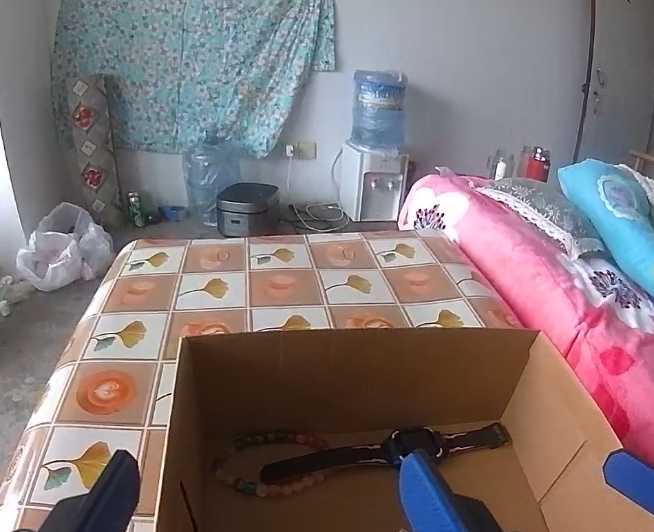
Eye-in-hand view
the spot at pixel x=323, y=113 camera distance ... 203 centimetres
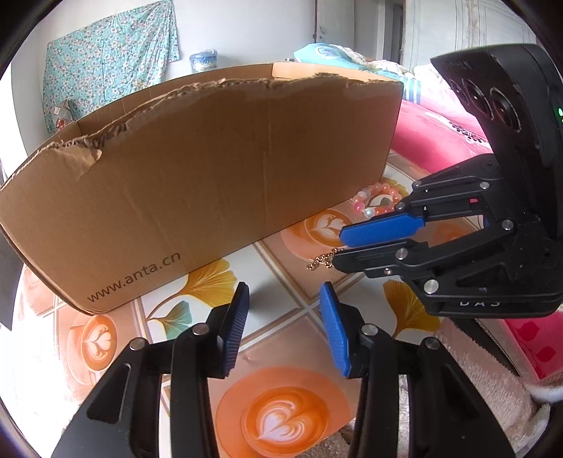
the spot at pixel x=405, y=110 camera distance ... 37 centimetres
